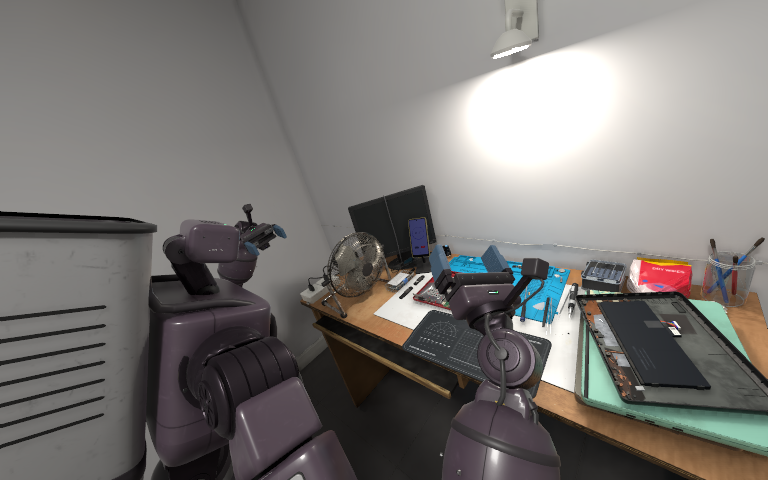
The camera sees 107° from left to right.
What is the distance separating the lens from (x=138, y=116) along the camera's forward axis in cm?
125.6

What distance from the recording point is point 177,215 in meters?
1.388

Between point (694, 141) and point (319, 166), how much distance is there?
59.95 inches

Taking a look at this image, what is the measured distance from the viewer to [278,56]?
4.855 feet

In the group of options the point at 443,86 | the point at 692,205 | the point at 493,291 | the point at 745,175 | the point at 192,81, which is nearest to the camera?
the point at 493,291

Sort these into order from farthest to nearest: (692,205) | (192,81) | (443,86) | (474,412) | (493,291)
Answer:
1. (192,81)
2. (443,86)
3. (692,205)
4. (493,291)
5. (474,412)

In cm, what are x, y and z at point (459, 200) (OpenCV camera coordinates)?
(31.1, -16.3, 117.2)

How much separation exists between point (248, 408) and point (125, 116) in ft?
4.904

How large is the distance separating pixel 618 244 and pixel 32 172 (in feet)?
6.736

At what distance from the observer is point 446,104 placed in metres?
1.024

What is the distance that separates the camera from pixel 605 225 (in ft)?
2.874

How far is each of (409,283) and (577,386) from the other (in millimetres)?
663

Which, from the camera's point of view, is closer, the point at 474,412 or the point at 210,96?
the point at 474,412

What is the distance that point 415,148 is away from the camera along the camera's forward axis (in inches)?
47.04

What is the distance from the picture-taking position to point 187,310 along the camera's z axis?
0.436m

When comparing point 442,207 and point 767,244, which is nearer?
point 767,244

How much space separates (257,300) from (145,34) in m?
1.485

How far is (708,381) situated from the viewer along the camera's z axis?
517 mm

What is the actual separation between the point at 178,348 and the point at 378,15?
118.9 centimetres

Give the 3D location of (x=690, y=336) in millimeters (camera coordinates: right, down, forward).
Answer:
(648, 204, 602)

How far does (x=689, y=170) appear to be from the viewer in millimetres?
705

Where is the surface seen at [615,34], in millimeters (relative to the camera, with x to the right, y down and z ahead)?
(554, -492, 681)
